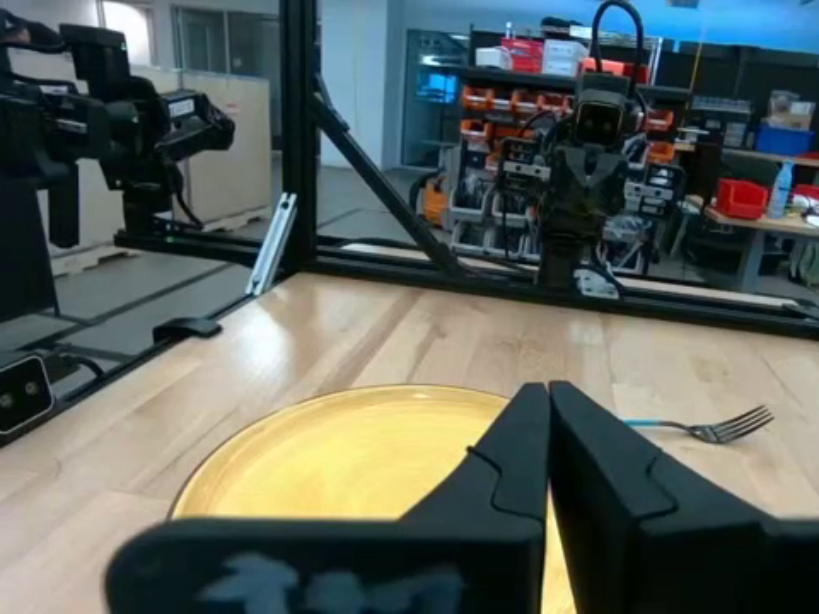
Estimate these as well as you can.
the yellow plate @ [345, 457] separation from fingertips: 300 mm
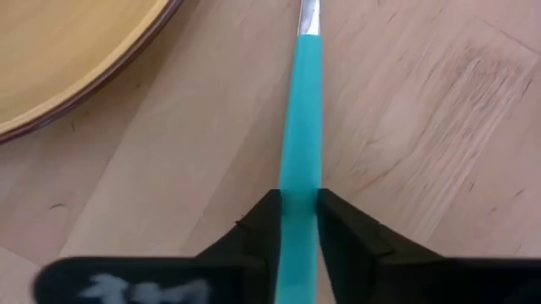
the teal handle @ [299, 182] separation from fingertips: 8 mm
